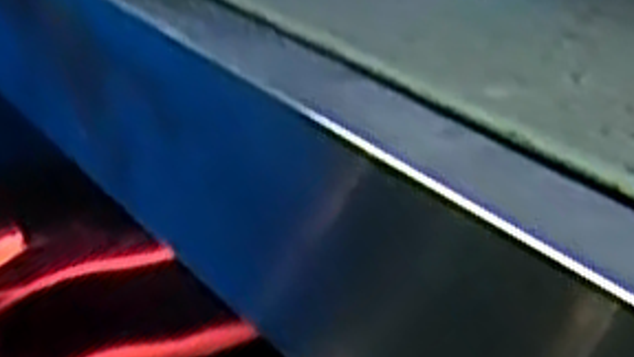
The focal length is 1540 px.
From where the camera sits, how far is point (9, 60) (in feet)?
2.57

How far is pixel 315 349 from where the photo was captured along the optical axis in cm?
116.1

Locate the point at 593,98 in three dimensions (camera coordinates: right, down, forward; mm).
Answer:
(100, -29, 557)

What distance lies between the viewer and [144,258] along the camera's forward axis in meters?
1.29

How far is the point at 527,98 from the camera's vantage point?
21.70 inches

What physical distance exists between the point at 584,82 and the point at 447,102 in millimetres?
65

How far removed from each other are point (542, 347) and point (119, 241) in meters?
0.39

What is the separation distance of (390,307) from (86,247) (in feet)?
1.10

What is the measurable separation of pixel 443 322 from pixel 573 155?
0.71m

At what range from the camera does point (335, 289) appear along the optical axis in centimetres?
113.0

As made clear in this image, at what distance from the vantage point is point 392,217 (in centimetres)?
109.5

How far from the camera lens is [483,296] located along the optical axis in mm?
1181

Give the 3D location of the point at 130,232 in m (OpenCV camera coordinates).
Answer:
(-0.166, 0.048, 1.377)

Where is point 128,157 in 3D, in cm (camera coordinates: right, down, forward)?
(-8.7, -1.0, 71.3)

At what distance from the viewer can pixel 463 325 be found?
119.3cm

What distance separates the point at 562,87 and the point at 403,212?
1.759 feet

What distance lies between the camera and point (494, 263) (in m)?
1.18
